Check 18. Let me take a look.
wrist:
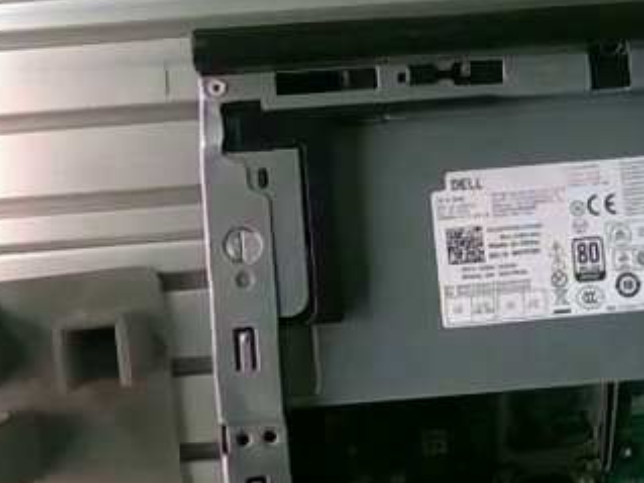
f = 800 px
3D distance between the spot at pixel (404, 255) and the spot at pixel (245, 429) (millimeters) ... 63
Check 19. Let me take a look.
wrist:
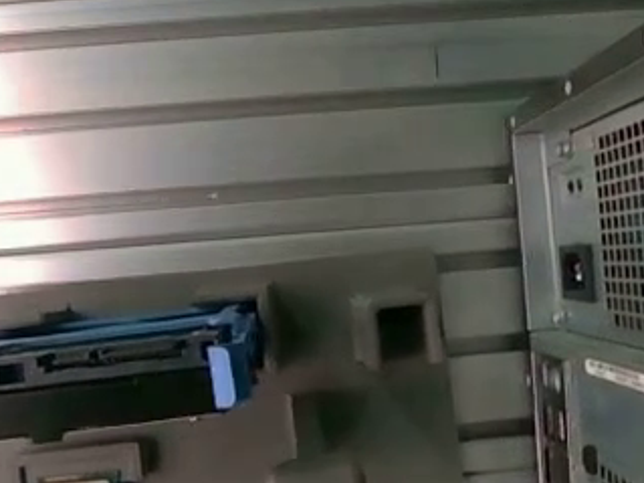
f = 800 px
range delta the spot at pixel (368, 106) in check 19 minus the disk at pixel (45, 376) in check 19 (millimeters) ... 163
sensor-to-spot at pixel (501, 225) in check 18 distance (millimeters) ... 222
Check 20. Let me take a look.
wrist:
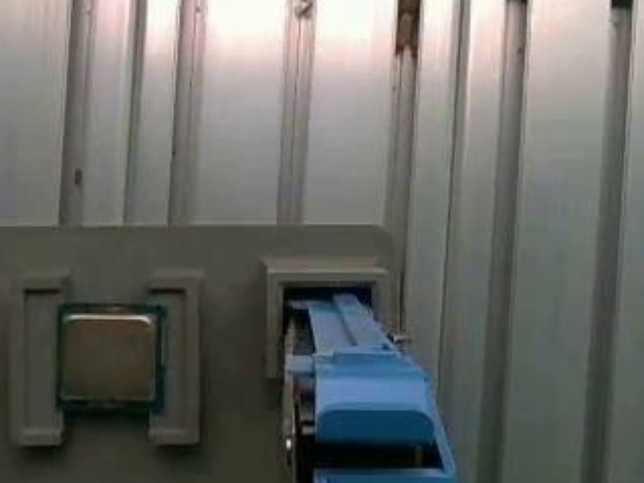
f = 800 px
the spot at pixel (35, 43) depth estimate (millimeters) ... 291
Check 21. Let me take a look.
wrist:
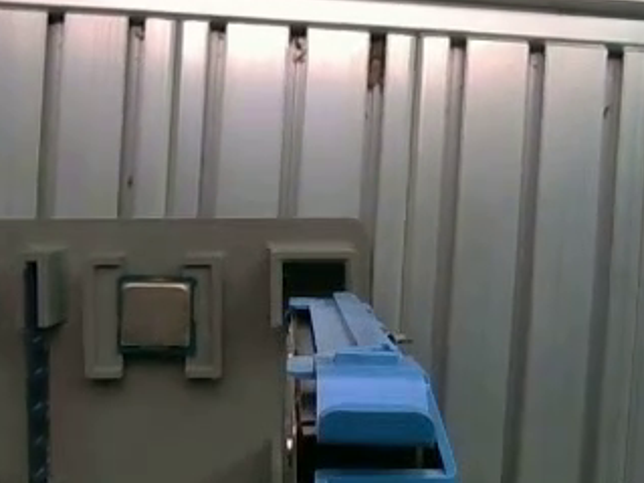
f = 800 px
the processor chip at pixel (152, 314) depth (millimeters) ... 376
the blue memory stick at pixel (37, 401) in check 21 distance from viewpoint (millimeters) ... 376
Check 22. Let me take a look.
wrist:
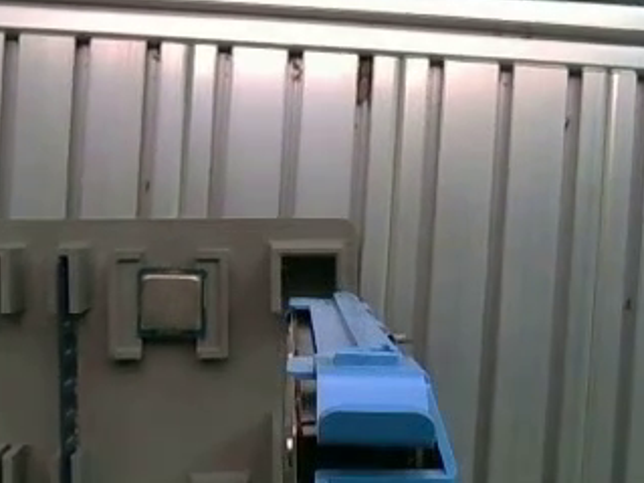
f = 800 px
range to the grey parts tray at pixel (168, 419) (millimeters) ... 446
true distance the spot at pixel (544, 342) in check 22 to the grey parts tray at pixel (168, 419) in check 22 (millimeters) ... 217
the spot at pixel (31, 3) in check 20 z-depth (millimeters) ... 290
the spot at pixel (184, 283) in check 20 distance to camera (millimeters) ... 277
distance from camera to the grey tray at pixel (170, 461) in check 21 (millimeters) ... 391
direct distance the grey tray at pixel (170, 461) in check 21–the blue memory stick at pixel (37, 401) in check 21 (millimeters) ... 70
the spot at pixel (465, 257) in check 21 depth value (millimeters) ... 404
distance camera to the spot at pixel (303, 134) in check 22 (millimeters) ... 453
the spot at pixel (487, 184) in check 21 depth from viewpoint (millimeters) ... 404
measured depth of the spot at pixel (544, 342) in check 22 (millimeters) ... 463
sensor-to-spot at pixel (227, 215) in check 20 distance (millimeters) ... 294
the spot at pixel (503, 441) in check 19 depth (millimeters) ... 380
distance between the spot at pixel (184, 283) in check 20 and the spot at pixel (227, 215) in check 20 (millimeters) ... 33
